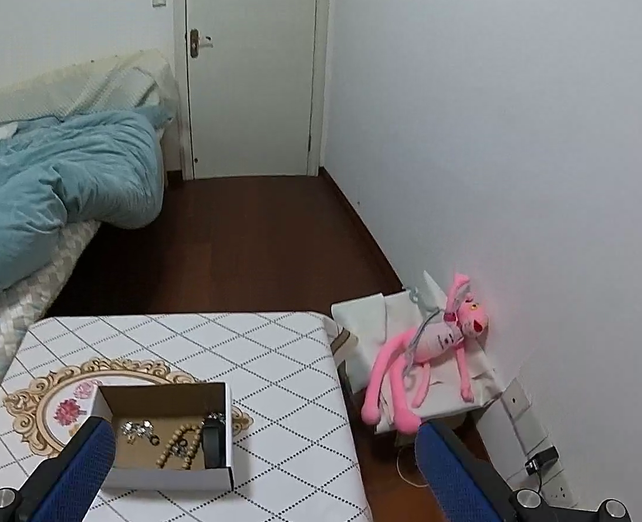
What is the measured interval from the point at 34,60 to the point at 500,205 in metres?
2.596

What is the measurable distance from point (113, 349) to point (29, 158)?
3.382 ft

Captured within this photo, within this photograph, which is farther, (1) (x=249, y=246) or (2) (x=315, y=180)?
(2) (x=315, y=180)

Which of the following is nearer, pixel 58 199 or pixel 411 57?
pixel 58 199

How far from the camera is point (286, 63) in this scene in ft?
6.656

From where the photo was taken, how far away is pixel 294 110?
7.293 ft

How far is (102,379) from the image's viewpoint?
0.456m

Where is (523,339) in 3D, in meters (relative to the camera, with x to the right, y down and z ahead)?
(0.469, 0.156, 0.720)

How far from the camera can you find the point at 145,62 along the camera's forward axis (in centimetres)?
173.0

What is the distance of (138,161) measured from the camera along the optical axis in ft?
4.224

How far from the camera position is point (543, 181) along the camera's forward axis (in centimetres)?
64.8

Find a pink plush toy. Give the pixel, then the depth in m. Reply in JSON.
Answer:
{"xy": [425, 363], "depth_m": 0.898}

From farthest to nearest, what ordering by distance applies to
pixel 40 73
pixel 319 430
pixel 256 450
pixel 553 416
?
pixel 40 73 → pixel 553 416 → pixel 319 430 → pixel 256 450

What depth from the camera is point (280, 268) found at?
1537mm

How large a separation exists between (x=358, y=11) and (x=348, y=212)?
109.5 centimetres

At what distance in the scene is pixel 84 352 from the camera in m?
0.493

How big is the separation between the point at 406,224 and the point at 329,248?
487 mm

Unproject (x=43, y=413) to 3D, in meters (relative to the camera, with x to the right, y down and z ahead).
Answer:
(-0.404, 0.214, 0.380)
